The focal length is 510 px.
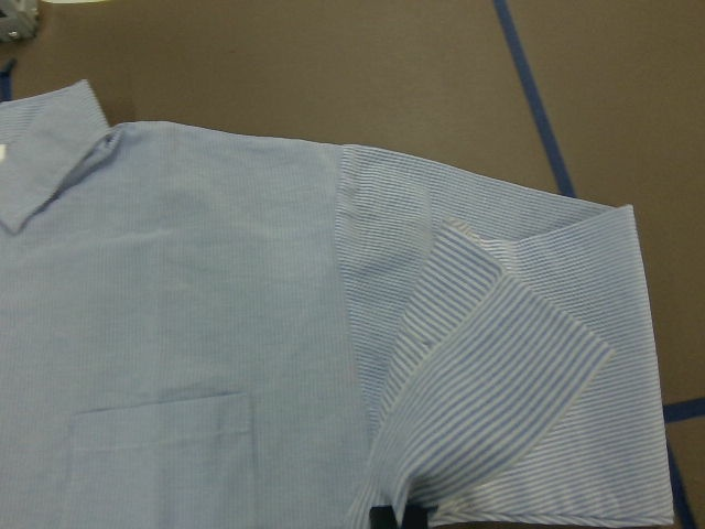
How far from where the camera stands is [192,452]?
0.307 metres

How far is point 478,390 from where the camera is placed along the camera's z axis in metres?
0.170

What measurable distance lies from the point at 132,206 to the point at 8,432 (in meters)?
0.163

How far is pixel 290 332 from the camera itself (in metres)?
0.327

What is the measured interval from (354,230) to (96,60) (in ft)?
0.851

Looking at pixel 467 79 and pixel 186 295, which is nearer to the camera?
pixel 186 295

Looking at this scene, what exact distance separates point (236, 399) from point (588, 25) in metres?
0.372

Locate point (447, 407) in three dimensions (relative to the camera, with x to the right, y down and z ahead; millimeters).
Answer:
(31, 48, 168)

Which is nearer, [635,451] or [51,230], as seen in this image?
[635,451]

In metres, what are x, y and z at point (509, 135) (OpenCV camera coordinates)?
(0.111, -0.091, 0.362)

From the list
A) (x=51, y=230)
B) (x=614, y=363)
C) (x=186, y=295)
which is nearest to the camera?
(x=614, y=363)

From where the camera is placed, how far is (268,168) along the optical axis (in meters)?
0.366

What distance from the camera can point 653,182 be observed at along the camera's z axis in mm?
343

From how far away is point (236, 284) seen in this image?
34.0cm

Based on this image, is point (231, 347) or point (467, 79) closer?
point (231, 347)

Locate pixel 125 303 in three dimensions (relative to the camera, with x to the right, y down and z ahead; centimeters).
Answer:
(-15.4, 2.7, 34.2)

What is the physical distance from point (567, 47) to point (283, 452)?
1.147ft

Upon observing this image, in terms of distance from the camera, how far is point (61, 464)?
11.85 inches

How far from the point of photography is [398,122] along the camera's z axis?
37.2 centimetres

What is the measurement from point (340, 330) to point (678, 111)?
282mm

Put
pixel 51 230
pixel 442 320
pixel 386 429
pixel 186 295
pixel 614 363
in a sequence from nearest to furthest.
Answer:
pixel 386 429 < pixel 442 320 < pixel 614 363 < pixel 186 295 < pixel 51 230

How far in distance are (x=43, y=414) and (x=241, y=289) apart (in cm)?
14.3

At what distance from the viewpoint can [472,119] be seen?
1.209ft
